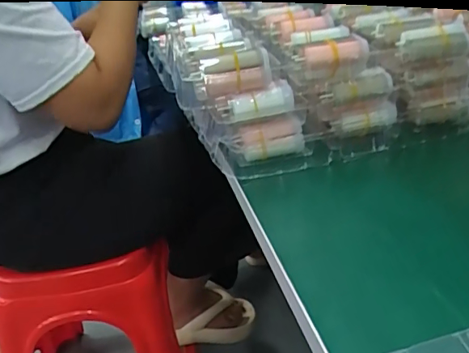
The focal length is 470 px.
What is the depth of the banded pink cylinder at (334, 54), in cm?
45.5
